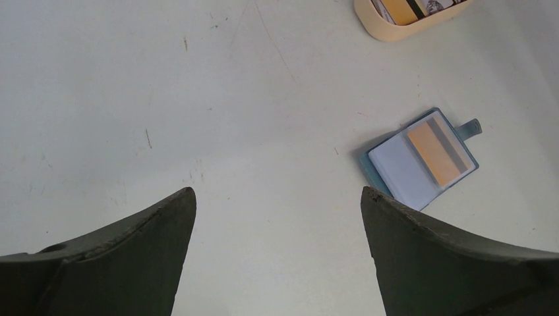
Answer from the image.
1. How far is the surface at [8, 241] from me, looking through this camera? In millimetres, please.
Roughly 310 millimetres from the viewpoint.
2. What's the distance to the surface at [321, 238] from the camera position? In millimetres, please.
Its depth is about 354 millimetres.
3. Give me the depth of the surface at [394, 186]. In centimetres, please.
35.8 centimetres, roughly.
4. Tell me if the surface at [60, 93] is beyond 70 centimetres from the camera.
No
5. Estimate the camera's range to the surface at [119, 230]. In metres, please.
About 0.088 metres from the camera.
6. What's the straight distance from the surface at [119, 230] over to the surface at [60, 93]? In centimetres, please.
About 35.9 centimetres.
